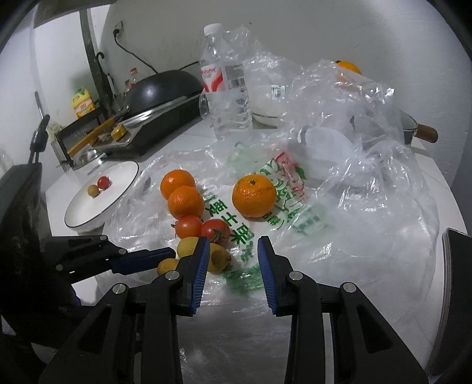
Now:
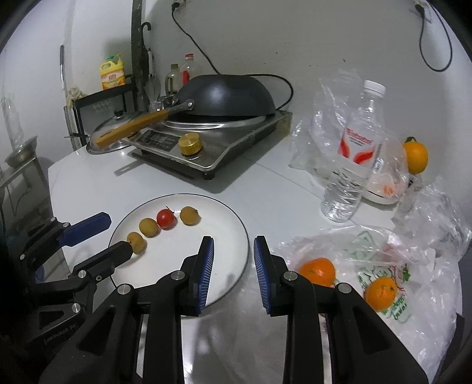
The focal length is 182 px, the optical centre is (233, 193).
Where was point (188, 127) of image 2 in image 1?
[126, 123]
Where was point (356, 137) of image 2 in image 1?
[206, 72]
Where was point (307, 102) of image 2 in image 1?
hidden
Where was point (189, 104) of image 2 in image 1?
[127, 107]
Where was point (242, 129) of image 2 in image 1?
[160, 110]
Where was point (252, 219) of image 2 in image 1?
hidden
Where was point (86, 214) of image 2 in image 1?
[66, 203]
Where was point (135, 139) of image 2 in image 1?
[96, 145]
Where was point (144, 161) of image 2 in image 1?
[107, 160]
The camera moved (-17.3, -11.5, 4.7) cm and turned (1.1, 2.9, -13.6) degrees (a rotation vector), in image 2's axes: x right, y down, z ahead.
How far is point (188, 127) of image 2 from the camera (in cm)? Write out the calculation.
Same point in image 1: (126, 123)
Lens distortion: too large to triangulate
Depth ≈ 36.1 cm
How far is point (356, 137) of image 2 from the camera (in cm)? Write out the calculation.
Same point in image 1: (206, 72)
Lens distortion: too large to triangulate
Depth ≈ 19.2 cm
